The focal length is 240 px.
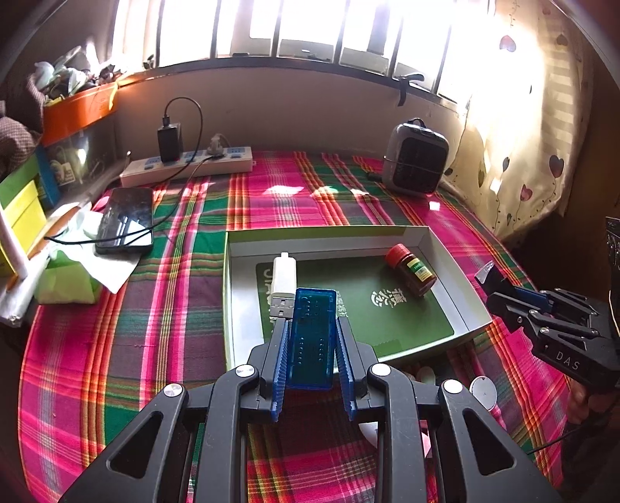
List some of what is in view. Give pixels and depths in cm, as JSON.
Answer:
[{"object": "blue USB module", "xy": [312, 337], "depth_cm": 11.3}]

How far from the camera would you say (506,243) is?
0.515 meters

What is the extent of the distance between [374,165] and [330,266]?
370mm

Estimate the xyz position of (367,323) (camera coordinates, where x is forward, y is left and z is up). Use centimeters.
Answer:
(21.0, -5.3, -5.5)

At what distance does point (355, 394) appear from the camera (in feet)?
0.225

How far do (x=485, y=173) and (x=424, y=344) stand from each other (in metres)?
0.572

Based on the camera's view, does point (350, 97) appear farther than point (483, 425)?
Yes

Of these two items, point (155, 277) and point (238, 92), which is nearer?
point (155, 277)

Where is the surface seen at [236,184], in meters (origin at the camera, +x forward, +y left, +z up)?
(0.357, 0.118, 0.127)

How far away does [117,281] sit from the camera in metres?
0.177

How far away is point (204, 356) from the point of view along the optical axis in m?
0.168

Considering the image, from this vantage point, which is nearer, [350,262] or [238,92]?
[350,262]

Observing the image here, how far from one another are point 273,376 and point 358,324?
14.5 cm

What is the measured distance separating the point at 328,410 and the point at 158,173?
1.406 feet

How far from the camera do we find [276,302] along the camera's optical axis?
185 mm

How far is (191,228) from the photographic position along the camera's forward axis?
10.41 inches

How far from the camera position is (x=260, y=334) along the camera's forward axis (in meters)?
0.188

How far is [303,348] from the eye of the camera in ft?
0.362
